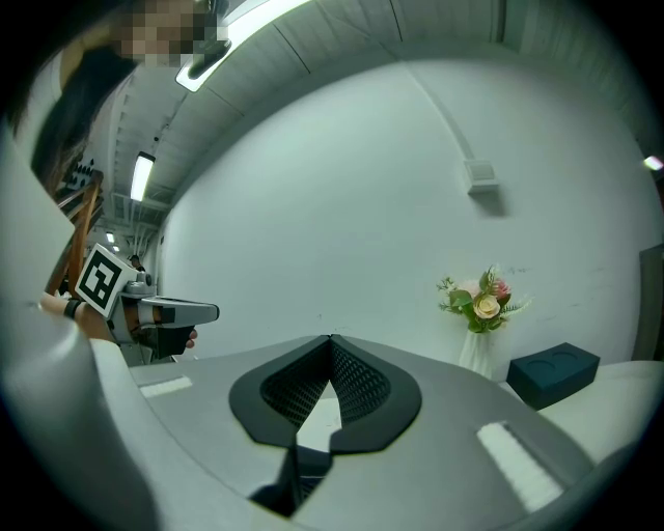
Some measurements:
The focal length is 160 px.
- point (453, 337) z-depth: 312 mm
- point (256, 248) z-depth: 645 mm
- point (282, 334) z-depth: 535 mm
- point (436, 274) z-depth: 353 mm
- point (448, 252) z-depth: 343 mm
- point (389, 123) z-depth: 440 mm
